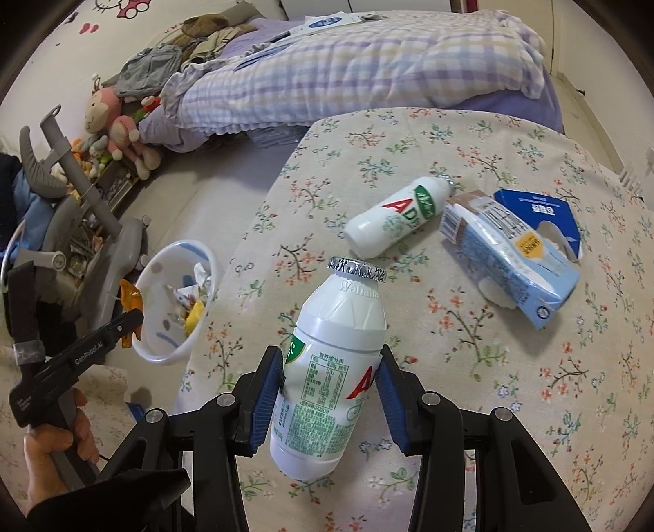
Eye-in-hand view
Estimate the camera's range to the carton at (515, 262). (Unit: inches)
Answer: around 5.3 inches
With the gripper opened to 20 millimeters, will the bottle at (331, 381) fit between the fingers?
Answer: no
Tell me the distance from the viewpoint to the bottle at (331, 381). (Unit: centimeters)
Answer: around 9.7 centimeters
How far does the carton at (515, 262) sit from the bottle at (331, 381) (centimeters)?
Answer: around 14.1 centimeters
